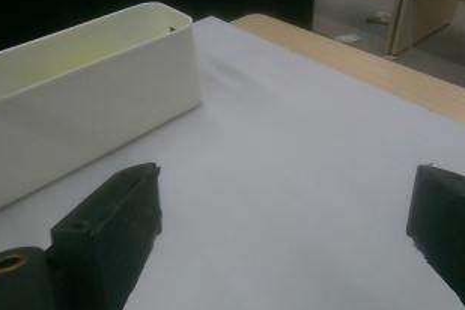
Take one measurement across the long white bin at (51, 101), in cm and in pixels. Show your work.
Physical size: about 13.2 cm
Edges: (36, 39), (78, 166)
Size in the image = sqrt((78 - 36)^2 + (166 - 39)^2) = 134 px
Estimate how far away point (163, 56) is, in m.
0.31
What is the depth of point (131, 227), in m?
0.08
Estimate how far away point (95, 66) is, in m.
0.28
